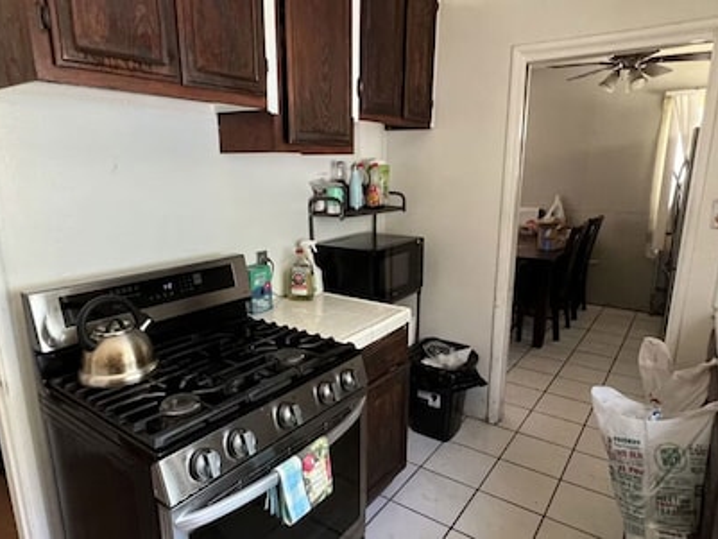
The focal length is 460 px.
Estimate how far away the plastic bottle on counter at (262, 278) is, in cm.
196.8
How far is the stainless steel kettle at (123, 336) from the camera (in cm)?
125.1
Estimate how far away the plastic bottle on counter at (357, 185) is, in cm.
230.5
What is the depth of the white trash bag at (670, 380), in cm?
170.0
